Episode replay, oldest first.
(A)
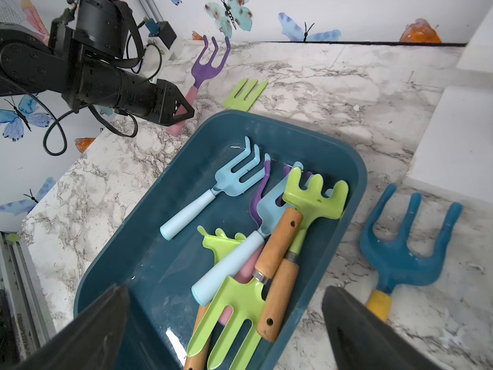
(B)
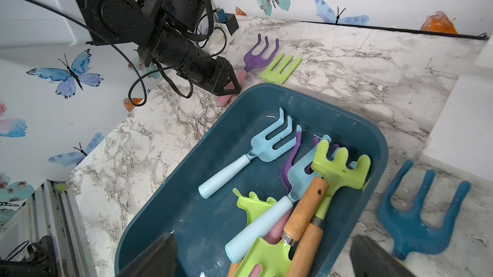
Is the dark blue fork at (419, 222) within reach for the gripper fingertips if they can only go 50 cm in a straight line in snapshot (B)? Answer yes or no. yes
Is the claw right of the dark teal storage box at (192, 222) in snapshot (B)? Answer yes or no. yes
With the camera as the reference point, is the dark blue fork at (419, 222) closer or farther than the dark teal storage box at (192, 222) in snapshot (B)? closer
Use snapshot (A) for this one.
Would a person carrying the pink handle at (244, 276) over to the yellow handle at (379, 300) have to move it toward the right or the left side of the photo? right
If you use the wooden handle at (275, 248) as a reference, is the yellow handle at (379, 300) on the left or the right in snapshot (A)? right
